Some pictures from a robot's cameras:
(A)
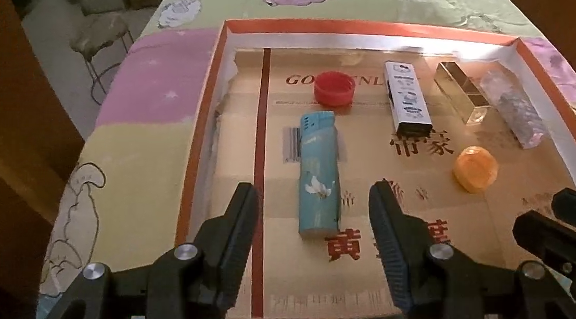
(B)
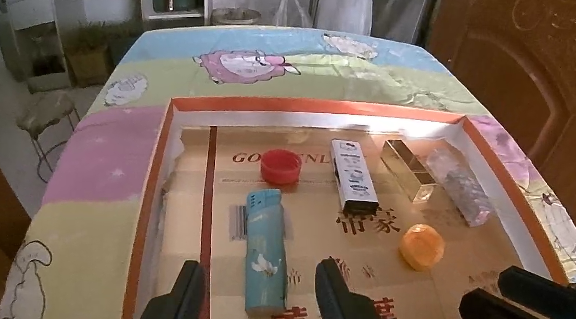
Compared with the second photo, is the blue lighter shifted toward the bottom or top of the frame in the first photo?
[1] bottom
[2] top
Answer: [2] top
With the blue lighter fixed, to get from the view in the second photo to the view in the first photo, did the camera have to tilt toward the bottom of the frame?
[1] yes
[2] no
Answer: [1] yes
